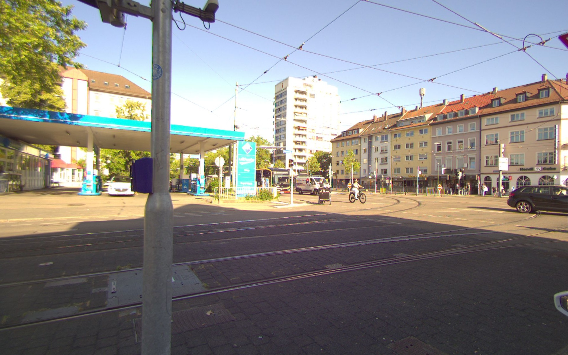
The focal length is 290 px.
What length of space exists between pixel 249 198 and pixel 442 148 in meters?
55.3

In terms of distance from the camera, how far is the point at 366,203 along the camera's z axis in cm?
1766

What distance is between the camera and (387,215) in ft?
38.5

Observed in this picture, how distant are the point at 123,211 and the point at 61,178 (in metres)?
43.0

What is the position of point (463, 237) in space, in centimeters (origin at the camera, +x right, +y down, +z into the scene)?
(448, 139, 736)

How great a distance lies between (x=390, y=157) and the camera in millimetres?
72432

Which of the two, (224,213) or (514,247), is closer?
(514,247)

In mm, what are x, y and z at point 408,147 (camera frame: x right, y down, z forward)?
(28643, -7272, 67933)

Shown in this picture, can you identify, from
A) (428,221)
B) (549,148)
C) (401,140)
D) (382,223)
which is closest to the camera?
(382,223)

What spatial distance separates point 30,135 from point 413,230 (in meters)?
31.7

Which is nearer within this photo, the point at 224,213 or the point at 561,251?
the point at 561,251

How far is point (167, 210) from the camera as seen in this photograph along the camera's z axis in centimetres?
1394

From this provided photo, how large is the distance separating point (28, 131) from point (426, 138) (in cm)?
6591

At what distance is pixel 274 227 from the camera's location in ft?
27.2

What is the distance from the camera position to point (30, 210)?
12236mm

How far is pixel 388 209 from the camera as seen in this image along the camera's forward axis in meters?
14.5

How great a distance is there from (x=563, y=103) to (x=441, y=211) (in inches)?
1908

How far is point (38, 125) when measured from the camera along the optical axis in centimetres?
2033

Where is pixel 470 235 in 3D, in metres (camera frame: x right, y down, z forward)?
(4.76, 1.40, 7.54)

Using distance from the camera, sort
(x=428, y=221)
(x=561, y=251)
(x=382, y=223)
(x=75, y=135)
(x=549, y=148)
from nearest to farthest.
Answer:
1. (x=561, y=251)
2. (x=382, y=223)
3. (x=428, y=221)
4. (x=75, y=135)
5. (x=549, y=148)

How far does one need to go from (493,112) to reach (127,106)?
66.0 metres

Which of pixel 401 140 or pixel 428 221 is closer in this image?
pixel 428 221

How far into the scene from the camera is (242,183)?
64.9 feet
